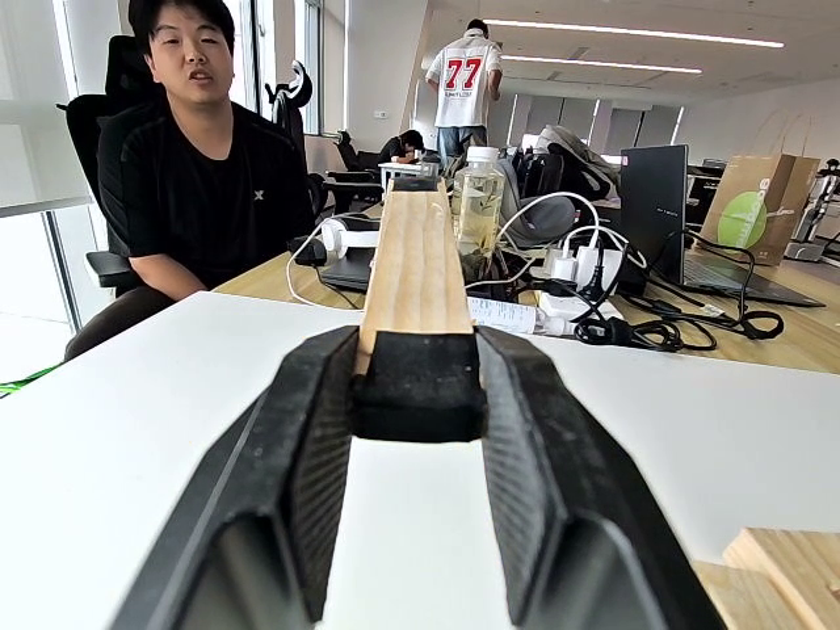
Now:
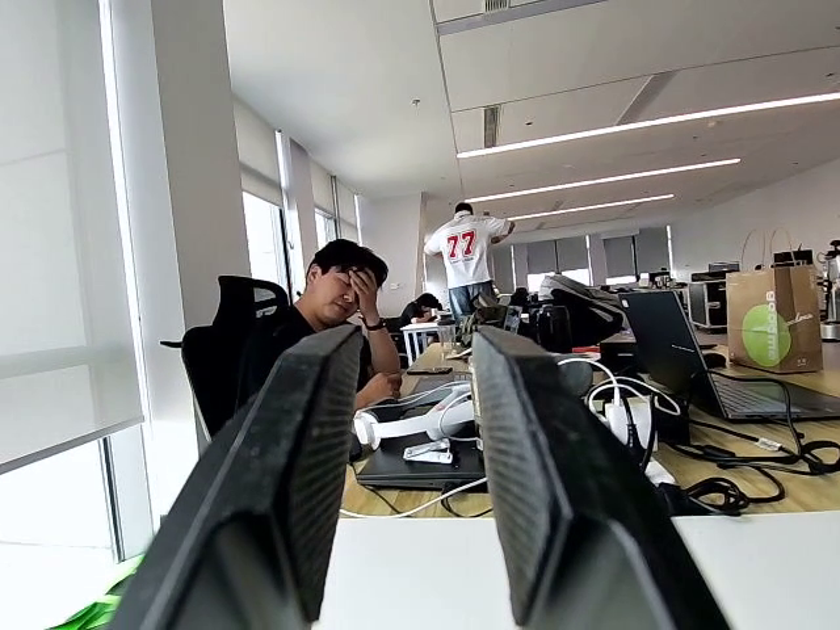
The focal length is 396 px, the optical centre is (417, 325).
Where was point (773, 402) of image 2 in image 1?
[727, 279]
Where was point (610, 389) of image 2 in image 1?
[591, 230]
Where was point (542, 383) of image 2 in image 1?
on the gripper
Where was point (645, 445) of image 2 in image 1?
[604, 288]
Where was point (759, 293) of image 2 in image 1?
[755, 179]
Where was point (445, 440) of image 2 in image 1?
hidden
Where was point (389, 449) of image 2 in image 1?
[355, 258]
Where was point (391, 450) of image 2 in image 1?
[357, 260]
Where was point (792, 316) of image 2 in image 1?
[775, 209]
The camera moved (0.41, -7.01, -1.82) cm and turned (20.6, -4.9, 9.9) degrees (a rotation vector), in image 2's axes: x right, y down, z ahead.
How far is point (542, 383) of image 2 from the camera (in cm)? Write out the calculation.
Match in image 1: it moves with the camera, so can't triangulate
Estimated depth ≈ 6.7 cm
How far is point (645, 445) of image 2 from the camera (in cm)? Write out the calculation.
Match in image 1: (604, 288)
Lens distortion: small
Corrected for the turn = (604, 288) rotated by (-20.6, 4.9, -9.9) degrees = (654, 396)
Shift in y = 396 − 445 = -49 px
Pixels from centre = 396 − 325 = 71 px
Depth = (focal length × move down − pixels from centre × move ahead) / shift = (396 × (-7.01) − 71 × (-1.82)) / (-49) = (-2775.96 − (-129.22)) / (-49) = -2646.74 / (-49) = 54.0 cm
